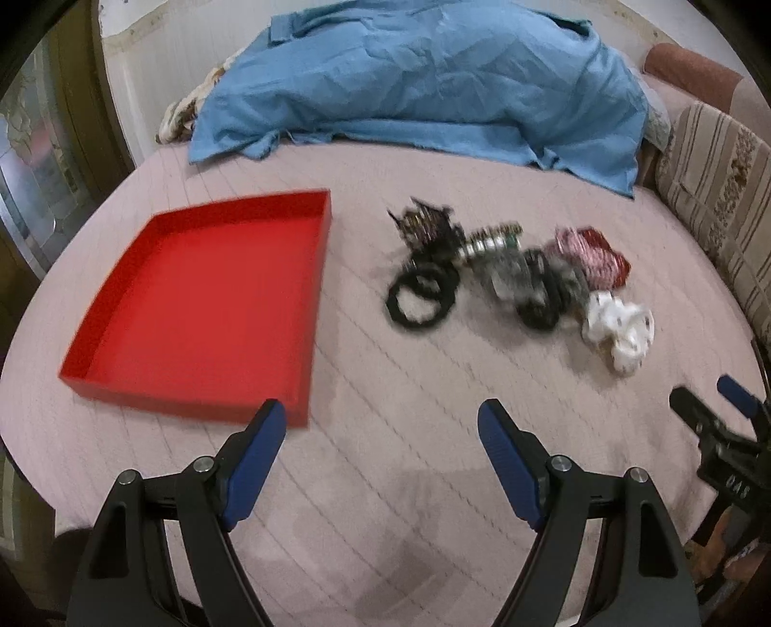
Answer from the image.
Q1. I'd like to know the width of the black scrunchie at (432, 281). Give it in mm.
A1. 54 millimeters

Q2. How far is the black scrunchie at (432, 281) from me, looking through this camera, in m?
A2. 0.24 meters

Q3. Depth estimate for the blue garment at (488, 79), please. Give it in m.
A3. 0.37 meters

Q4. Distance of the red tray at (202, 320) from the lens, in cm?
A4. 21 centimeters

